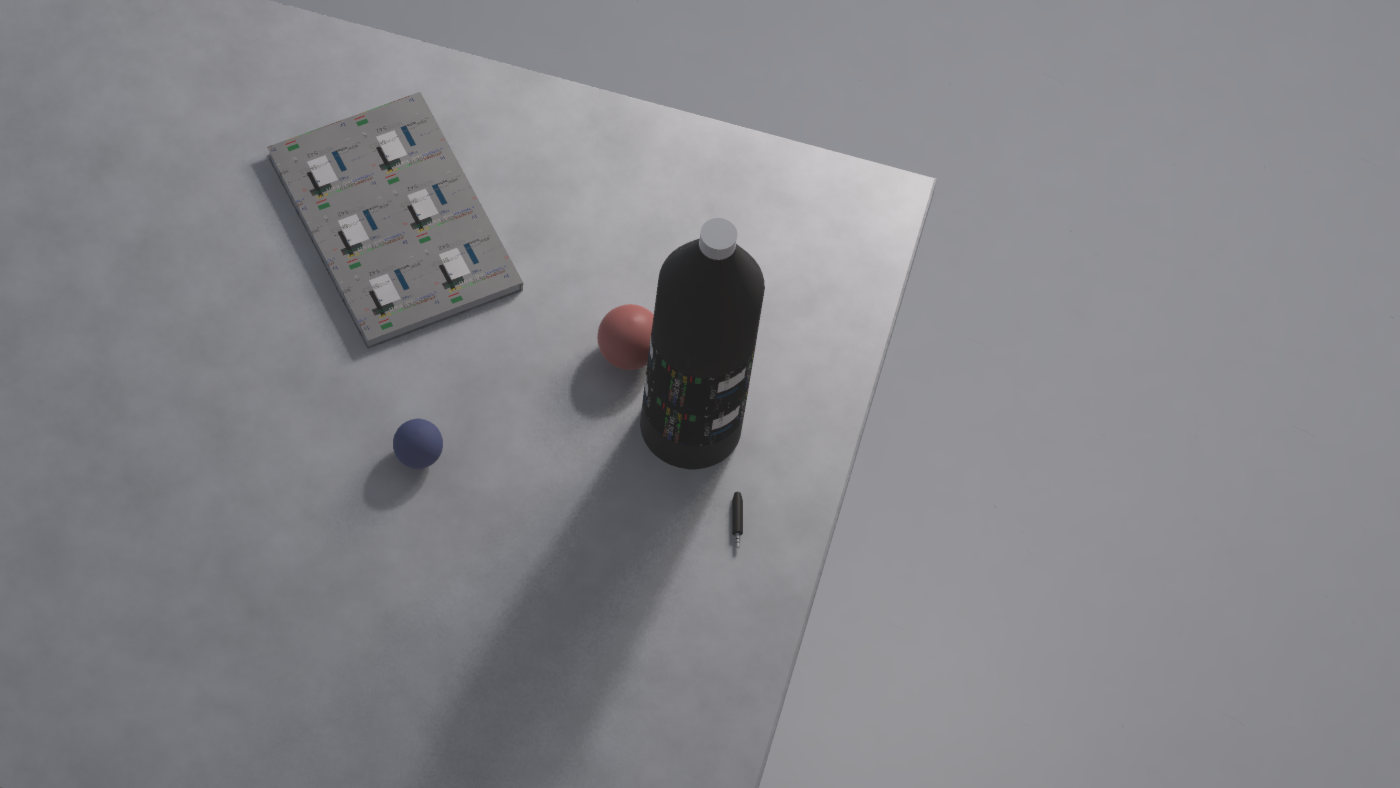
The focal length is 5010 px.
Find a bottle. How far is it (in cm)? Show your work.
Pixel: (701, 349)
Opposite edges: (651, 335), (754, 351)
Size in the image = sqrt((754 - 651)^2 + (351 - 335)^2) = 104 px
Real size ≈ 8.6 cm
Depth = focal length * real size / size in the image = 5010 * 8.6 / 104 = 414.3 cm
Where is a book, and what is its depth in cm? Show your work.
Pixel: (394, 220)
Opposite edges: (320, 257), (467, 181)
Size in the image = sqrt((467 - 320)^2 + (257 - 181)^2) = 165 px
Real size ≈ 15.0 cm
Depth = focal length * real size / size in the image = 5010 * 15.0 / 165 = 455.5 cm
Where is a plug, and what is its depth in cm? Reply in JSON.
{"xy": [737, 517], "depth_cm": 426.5}
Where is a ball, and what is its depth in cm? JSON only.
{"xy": [417, 443], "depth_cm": 424.2}
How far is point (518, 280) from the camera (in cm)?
436.0
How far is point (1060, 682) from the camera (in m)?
5.04
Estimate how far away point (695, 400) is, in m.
4.19
